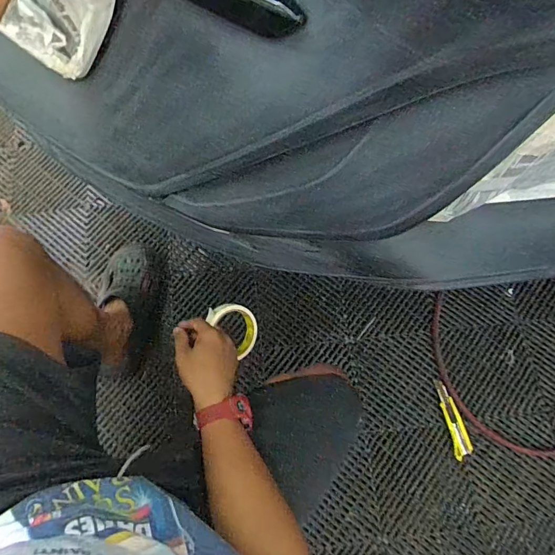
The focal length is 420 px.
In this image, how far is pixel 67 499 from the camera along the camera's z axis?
455mm

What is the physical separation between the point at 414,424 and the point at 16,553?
0.763m

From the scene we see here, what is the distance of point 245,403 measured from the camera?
0.579m

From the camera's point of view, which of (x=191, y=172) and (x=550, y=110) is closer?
(x=550, y=110)

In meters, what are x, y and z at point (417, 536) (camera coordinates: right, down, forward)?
(0.275, 0.510, 0.818)

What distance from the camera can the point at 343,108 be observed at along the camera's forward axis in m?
0.268

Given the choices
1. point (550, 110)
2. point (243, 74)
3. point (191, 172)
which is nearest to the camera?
point (550, 110)

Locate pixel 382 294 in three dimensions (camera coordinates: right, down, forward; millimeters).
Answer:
(244, 38, 963)

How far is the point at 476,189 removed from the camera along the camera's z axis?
0.317 meters

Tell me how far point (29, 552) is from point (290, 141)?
0.362 metres

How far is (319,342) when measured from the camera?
0.947 m

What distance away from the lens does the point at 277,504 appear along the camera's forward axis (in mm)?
503

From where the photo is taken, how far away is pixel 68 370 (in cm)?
56.1

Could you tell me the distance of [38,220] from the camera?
1049 mm

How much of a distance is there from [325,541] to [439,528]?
0.745 feet

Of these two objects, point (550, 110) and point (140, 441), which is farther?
point (140, 441)

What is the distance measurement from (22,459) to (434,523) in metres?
0.751

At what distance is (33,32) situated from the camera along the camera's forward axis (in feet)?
1.227

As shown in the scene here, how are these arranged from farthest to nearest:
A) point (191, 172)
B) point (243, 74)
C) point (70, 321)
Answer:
point (70, 321) > point (191, 172) > point (243, 74)

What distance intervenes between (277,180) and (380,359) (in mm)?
676

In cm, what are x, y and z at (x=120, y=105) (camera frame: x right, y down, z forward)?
(-15.1, -16.4, 39.8)

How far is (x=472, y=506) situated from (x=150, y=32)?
0.959 m

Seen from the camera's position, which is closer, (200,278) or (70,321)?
(70,321)
